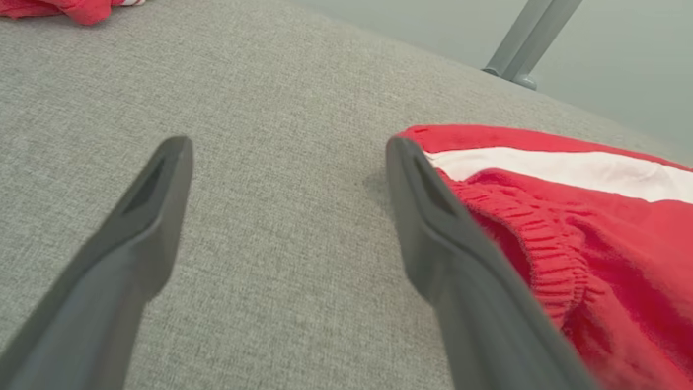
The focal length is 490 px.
real distance the spot at <251, 186> to the spot at <537, 248>:
123 mm.
the spot at <99, 44> depth (from camera):
261 mm.
estimated depth of the spot at <112, 373>:
67 mm.
the spot at <178, 337> distance from lens:
175 mm.
camera range to the spot at <251, 186>:
230 mm.
the spot at <584, 38> compared to the spot at <547, 230>, nearer:
The spot at <547, 230>.
sensor-to-spot at <537, 248> distance:
191 mm.
